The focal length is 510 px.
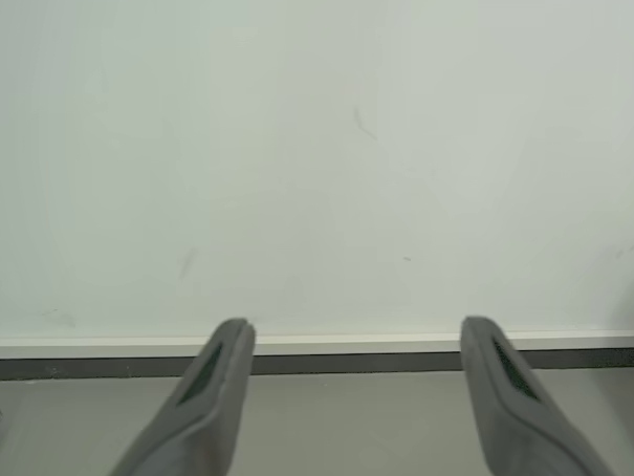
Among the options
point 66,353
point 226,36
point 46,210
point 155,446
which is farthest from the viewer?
point 66,353

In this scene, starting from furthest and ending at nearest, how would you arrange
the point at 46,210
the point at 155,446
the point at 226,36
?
the point at 46,210, the point at 226,36, the point at 155,446

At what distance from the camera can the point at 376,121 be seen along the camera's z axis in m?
0.570

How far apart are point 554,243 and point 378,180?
255mm

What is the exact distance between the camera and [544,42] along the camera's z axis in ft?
1.752

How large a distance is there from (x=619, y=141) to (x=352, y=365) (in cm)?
45.4

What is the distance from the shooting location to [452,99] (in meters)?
0.560

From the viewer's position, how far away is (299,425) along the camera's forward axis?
665 millimetres

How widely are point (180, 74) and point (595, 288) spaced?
23.59 inches

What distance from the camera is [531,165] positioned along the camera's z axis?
0.600 metres

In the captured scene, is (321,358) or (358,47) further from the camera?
(321,358)

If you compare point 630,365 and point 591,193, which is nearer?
point 591,193

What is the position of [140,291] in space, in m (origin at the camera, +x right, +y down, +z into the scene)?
(-0.228, 0.071, 0.672)

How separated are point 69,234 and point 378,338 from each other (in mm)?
421

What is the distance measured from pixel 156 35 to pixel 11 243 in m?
0.313

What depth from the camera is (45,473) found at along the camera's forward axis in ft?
1.962

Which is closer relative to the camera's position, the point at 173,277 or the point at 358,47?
the point at 358,47

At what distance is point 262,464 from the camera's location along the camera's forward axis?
0.612 m

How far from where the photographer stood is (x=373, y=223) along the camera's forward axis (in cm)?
63.2

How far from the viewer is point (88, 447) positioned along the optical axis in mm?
630

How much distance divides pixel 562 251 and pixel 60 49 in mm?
624

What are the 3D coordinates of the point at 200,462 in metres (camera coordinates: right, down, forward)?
(-0.018, 0.035, 0.077)

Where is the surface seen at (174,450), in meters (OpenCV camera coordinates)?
(-0.021, 0.031, 0.073)
